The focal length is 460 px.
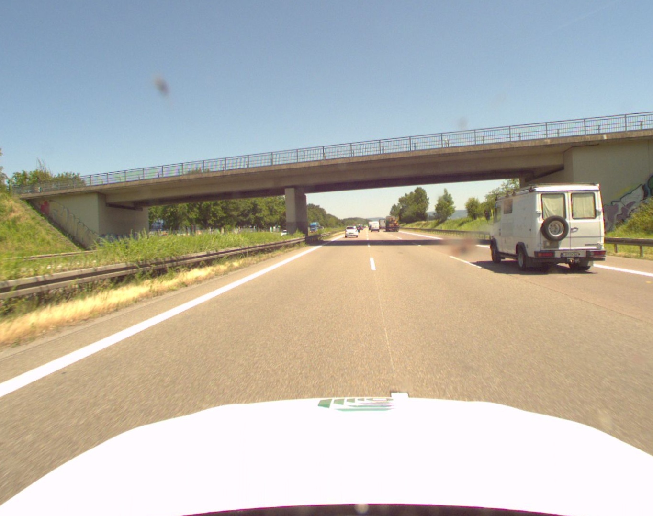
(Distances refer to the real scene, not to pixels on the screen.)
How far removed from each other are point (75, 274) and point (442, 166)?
98.6ft

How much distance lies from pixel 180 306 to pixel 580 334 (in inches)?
287

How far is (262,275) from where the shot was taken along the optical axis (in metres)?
15.4

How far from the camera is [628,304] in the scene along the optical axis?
824 centimetres

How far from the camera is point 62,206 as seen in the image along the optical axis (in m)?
51.0

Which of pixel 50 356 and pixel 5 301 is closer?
pixel 50 356

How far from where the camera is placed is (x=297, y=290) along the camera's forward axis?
11.4m

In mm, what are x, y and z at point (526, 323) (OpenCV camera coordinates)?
(3034, 969, 6966)

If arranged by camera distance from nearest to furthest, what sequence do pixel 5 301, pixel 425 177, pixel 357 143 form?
pixel 5 301, pixel 357 143, pixel 425 177

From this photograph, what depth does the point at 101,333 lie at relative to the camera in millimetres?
7362

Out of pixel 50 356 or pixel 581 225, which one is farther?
pixel 581 225

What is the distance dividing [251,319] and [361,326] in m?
2.03

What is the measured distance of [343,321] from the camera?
7585 millimetres

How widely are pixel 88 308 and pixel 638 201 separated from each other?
3226 centimetres

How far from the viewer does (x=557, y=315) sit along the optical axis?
748 cm

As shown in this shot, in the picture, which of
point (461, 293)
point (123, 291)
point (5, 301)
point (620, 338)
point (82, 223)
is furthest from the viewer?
point (82, 223)

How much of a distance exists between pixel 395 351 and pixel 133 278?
9212mm

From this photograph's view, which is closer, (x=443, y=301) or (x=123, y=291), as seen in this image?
(x=443, y=301)

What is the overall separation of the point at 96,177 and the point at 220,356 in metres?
48.2

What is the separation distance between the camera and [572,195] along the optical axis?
12.3m

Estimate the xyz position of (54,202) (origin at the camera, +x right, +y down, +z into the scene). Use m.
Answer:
(-29.22, -6.03, 51.43)

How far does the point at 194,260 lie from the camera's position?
16.4 m

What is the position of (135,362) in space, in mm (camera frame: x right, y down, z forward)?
(-2192, 1177, 5604)
